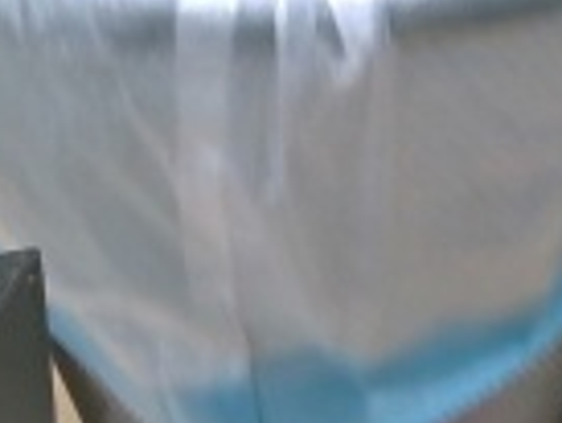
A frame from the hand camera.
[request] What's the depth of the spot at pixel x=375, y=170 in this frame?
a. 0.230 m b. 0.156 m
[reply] b
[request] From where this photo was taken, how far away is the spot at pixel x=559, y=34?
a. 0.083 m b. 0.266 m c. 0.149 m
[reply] c
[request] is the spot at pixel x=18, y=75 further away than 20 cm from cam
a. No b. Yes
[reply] a
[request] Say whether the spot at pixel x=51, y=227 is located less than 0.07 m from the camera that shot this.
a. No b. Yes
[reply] a
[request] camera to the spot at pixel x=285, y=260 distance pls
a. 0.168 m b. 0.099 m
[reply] a
